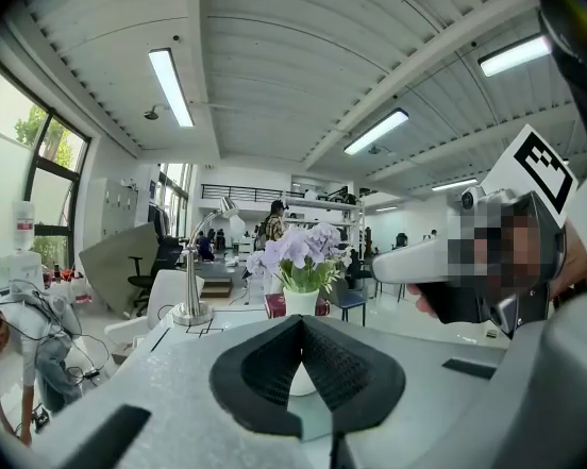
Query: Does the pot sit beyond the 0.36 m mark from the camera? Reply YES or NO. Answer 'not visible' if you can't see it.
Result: NO
